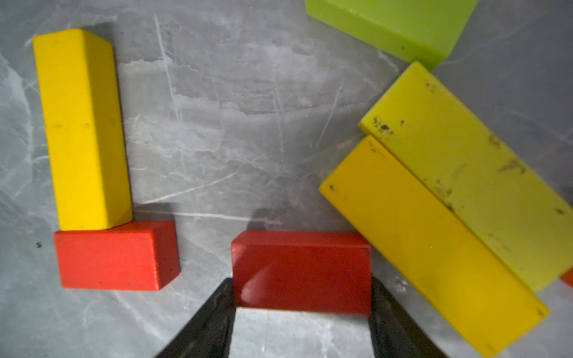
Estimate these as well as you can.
> how far left right up down to get on the yellow bar at (x=474, y=173)
(Unit: mm)
right 67 mm, up 55 mm
> Left of the end effector or right of it, where's the yellow block at (x=74, y=56)?
left
> How far must you still advance to be level with the yellow block at (x=74, y=56) (mm)?
roughly 44 mm
> Determine whether the red block at (x=295, y=271) is within 50 mm of the end-effector fingertips.
yes
> The yellow bar at (x=474, y=173) — depth (mm)?
roughly 75 mm
